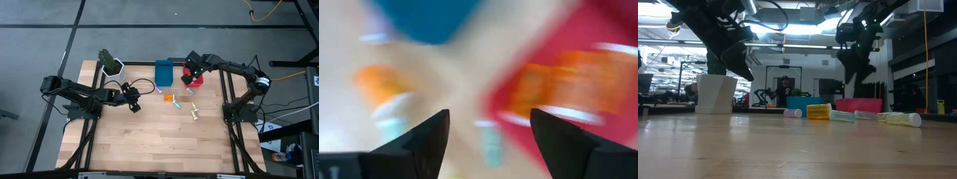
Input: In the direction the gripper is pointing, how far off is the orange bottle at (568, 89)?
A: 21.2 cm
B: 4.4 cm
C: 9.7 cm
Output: C
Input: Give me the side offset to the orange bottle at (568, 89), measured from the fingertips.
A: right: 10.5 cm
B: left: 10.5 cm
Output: A
